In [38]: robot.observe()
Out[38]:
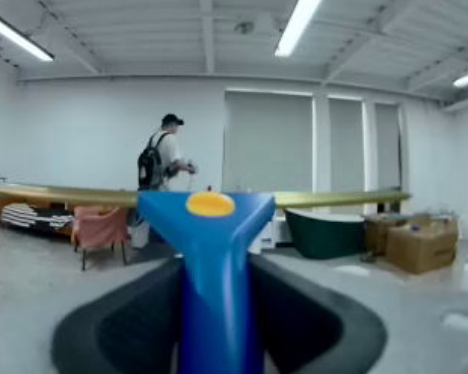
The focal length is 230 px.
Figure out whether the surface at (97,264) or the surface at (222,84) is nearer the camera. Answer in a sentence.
The surface at (97,264) is the nearer one.

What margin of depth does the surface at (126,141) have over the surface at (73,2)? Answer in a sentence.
The surface at (126,141) is farther by 185 cm.

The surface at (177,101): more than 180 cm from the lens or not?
Yes

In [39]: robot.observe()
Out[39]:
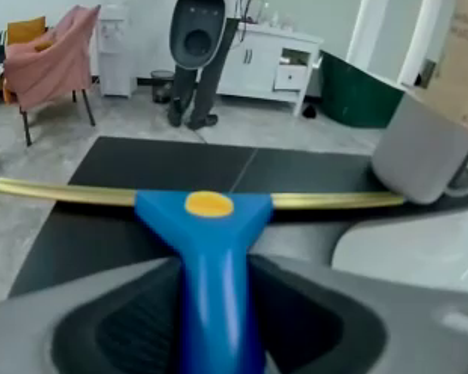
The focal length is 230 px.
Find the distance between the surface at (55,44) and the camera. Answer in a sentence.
The depth is 99 cm.

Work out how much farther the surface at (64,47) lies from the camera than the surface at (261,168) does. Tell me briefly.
82 cm, approximately.

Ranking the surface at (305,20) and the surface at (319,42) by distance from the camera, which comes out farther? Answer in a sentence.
The surface at (305,20) is deeper.

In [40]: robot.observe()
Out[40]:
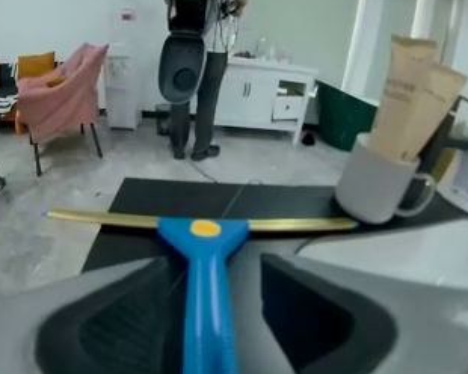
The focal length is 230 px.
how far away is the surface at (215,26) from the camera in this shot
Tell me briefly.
About 125 cm.

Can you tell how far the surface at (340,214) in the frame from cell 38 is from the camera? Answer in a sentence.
That's 369 cm.

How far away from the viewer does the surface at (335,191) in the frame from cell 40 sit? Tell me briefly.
Maybe 33 cm.

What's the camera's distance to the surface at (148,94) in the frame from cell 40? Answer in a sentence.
The surface at (148,94) in the frame from cell 40 sits about 233 cm away.

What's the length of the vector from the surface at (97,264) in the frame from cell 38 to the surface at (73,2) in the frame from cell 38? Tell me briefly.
Just about 303 cm.

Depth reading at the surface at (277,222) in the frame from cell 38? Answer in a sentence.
I'd estimate 357 cm.

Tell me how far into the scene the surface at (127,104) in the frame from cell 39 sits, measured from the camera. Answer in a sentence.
The depth is 187 cm.

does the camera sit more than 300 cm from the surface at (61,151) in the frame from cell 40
No

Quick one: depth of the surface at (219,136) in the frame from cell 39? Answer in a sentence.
It's roughly 175 cm from the lens.

